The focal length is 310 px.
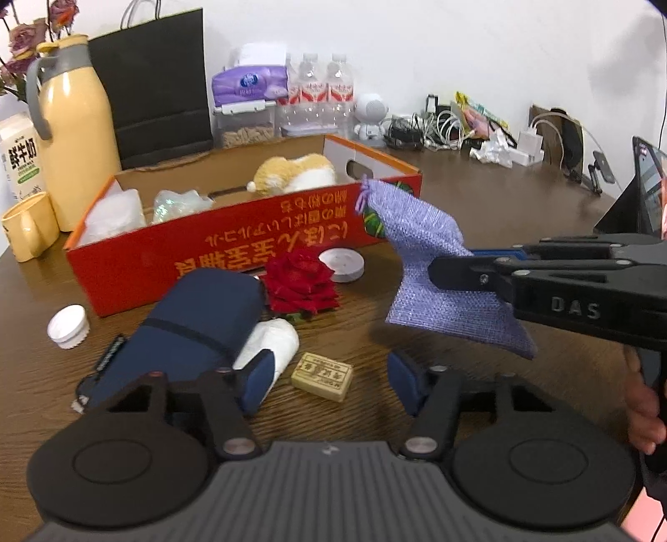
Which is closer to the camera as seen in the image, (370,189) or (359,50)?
(370,189)

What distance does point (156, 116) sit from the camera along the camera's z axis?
444mm

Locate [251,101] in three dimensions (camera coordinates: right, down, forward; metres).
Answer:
(-0.142, -0.313, 0.474)

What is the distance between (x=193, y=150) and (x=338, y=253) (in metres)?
0.407

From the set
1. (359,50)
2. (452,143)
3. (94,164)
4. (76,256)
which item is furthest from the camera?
(452,143)

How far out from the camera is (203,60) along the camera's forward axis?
41.2cm

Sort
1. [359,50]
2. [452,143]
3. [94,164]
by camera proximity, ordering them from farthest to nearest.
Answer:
1. [452,143]
2. [359,50]
3. [94,164]

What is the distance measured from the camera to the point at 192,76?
0.425 meters

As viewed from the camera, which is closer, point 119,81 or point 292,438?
point 292,438

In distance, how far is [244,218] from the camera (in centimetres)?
23.2

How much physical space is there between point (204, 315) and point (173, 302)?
27 mm

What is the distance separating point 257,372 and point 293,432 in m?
0.062

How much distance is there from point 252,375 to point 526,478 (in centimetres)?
9.7

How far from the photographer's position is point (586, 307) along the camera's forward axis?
0.089 metres

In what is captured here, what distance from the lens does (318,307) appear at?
21.7cm

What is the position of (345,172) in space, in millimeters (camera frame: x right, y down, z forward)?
(19, -150, 421)

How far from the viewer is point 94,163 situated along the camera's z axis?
34.1cm

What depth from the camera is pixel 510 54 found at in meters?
0.707

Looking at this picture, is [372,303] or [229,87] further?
[229,87]

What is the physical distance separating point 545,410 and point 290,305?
0.563ft

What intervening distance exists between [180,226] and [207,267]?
44mm

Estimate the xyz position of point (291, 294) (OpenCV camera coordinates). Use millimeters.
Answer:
(-27, 10, 211)

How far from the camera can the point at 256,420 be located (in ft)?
0.527
